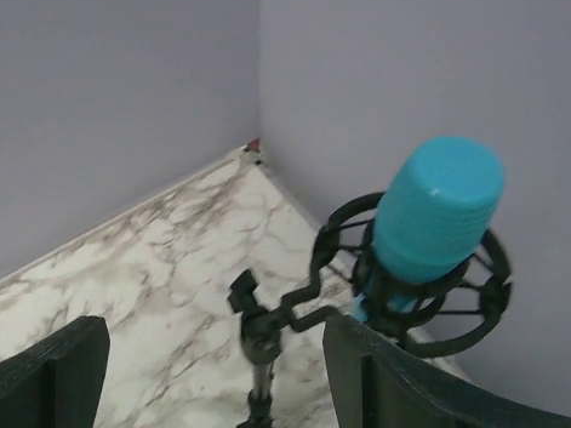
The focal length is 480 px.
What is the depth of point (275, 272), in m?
0.589
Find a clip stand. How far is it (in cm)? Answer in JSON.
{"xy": [262, 324], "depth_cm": 23.3}
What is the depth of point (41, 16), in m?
0.407
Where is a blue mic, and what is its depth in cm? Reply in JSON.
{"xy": [440, 201], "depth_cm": 17.8}
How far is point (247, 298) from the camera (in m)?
0.237
